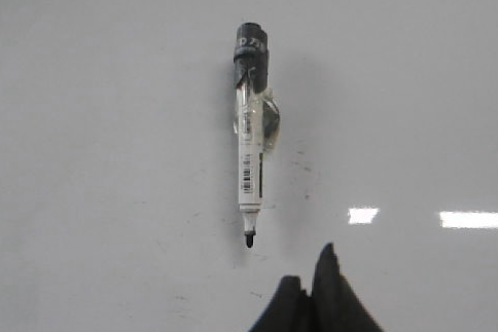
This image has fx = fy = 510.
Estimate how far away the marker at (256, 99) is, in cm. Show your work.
True span ≈ 11.5 cm
Edges: (255, 23), (258, 213)
Span in the image = √((258 - 255)² + (213 - 23)²) = 190 px
Depth = focal length × true span / span in the image = 510 × 11.5 / 190 = 30.9 cm
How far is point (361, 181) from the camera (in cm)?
32.6
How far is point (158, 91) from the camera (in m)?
0.33
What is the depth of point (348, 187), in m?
0.33
